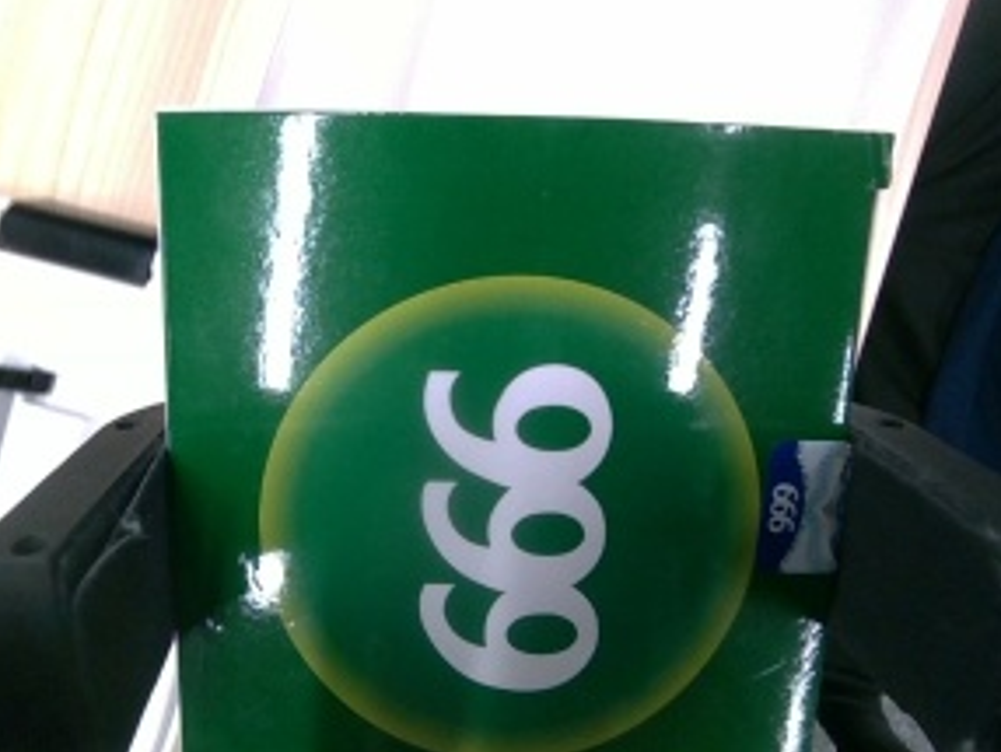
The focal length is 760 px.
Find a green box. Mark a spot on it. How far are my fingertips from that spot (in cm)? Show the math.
Where the fingertips would meet: pixel (485, 442), depth: about 11.4 cm
Green box: pixel (516, 313), depth: about 7.9 cm
Forward = object depth - fingertip depth = 7.9 - 11.4 = -3.5 cm
Right of the fingertips: about 0.0 cm
Down from the fingertips: about -1.6 cm
Straight-line distance = sqrt(forward^2 + right^2 + down^2) = sqrt((-3.5)^2 + 0.0^2 + (-1.6)^2) = 3.8 cm
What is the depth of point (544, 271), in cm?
7.9
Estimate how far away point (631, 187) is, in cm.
7.7
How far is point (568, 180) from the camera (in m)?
0.077
